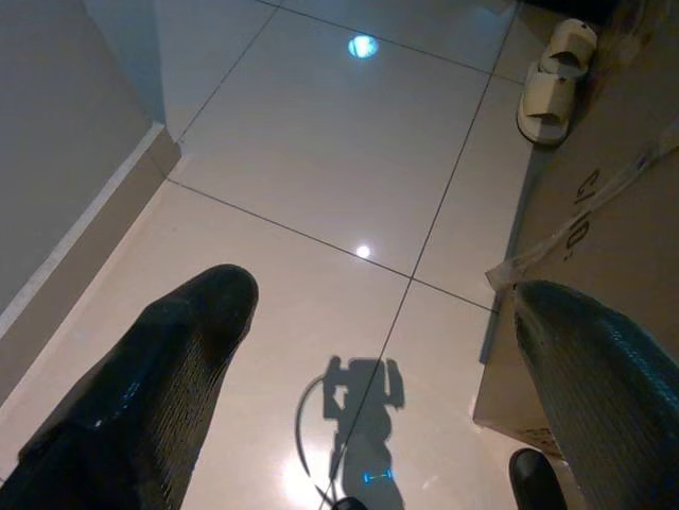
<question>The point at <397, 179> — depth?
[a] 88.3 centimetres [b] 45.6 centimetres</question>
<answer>[a] 88.3 centimetres</answer>
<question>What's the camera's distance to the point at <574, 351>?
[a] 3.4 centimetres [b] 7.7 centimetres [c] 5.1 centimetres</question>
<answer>[b] 7.7 centimetres</answer>
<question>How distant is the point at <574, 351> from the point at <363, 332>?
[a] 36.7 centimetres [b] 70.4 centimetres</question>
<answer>[b] 70.4 centimetres</answer>
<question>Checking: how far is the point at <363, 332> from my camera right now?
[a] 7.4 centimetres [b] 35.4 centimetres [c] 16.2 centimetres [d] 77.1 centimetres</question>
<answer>[d] 77.1 centimetres</answer>
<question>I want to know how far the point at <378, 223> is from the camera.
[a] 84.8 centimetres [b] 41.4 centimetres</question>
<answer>[a] 84.8 centimetres</answer>
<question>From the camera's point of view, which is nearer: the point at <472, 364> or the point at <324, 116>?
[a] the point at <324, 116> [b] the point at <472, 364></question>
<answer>[b] the point at <472, 364></answer>
